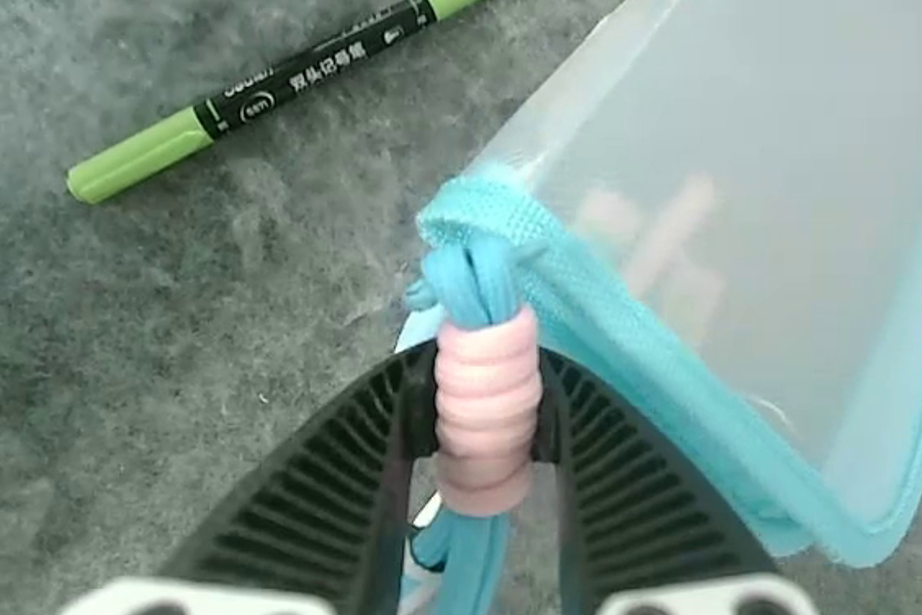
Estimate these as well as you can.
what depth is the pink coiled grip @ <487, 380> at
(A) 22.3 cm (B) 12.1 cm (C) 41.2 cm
(B) 12.1 cm
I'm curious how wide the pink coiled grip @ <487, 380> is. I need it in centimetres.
1.6 cm
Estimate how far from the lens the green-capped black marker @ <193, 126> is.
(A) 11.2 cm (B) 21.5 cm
(B) 21.5 cm
